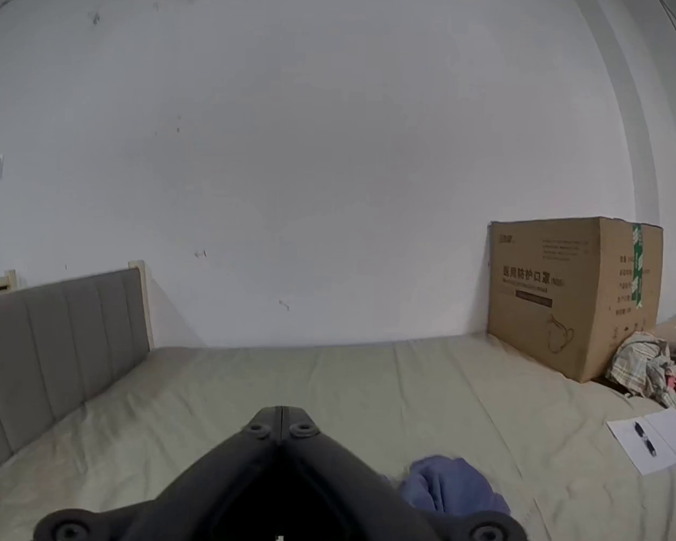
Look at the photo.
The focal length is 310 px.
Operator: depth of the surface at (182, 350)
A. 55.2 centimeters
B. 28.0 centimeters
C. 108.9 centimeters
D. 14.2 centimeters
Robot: C
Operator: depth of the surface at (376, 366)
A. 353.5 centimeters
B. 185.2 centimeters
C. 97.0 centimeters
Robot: C
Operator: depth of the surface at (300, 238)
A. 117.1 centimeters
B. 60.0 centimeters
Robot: A
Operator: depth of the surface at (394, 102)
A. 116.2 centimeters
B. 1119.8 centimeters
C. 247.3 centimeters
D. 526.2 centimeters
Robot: A
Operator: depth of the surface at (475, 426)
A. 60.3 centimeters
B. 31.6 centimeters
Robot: A
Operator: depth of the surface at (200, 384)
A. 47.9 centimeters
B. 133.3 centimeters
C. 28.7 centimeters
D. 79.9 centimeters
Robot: D
